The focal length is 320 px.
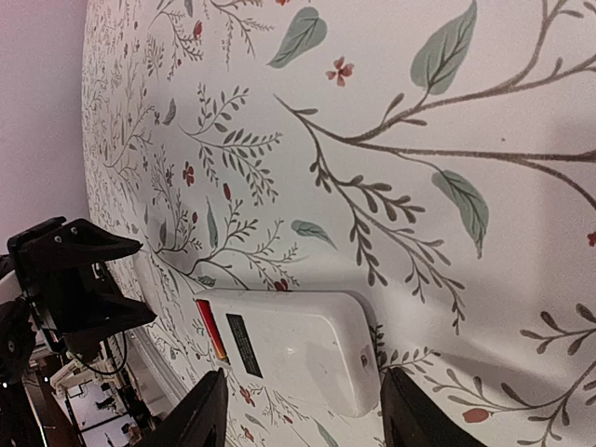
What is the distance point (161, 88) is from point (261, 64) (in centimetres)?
12.2

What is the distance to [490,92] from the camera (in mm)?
70

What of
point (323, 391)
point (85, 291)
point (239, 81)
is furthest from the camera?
point (85, 291)

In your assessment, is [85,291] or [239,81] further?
[85,291]

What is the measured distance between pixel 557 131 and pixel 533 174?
13 millimetres

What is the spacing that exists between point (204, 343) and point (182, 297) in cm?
4.4

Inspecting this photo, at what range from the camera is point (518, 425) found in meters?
0.077

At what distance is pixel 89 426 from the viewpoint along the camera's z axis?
9.008ft

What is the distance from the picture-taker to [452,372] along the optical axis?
95mm

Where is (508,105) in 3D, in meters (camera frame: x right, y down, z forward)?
(0.055, -0.031, 0.068)

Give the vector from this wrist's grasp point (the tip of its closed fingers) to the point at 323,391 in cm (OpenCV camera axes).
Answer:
(0.9, 1.7, 2.6)

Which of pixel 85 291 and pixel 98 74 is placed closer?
pixel 85 291

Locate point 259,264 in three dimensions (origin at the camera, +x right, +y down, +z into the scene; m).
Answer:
(-0.021, 0.022, 0.163)

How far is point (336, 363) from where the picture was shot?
109 millimetres

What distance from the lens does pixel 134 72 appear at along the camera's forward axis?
0.253 m

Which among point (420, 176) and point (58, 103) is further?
point (58, 103)

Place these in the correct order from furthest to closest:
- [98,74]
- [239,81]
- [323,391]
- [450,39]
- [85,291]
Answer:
[98,74], [85,291], [239,81], [323,391], [450,39]

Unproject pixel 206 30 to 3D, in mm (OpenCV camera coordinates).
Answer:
(-54, -111, 156)

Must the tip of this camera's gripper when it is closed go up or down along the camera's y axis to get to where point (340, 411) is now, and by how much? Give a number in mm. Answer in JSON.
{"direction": "down", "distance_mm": 25}

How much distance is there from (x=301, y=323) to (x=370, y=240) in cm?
4.2

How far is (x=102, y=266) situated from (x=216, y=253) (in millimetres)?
539

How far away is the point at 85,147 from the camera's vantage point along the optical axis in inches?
21.53

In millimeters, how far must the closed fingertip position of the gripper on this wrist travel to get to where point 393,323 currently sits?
40

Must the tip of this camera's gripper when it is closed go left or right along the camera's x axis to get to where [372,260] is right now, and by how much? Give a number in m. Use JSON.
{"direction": "right", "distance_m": 0.025}

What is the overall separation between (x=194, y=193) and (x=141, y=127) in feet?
0.386

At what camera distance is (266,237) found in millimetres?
153

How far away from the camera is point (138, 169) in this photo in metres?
0.281
